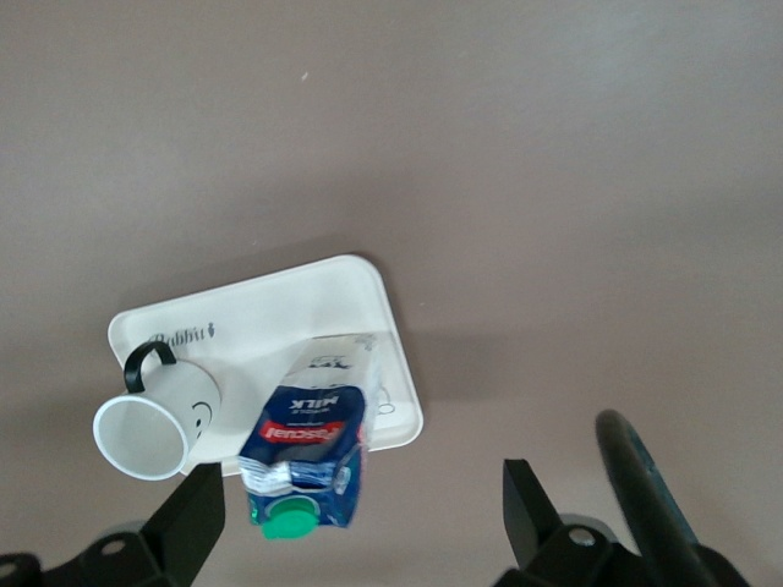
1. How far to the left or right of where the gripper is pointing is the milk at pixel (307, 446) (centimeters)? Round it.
For the milk at pixel (307, 446): 4 cm left.
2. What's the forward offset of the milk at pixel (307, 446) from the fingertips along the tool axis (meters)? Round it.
I'd say 0.14 m.
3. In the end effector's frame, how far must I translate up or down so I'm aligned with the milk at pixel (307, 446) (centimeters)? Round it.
Shift 6 cm down.
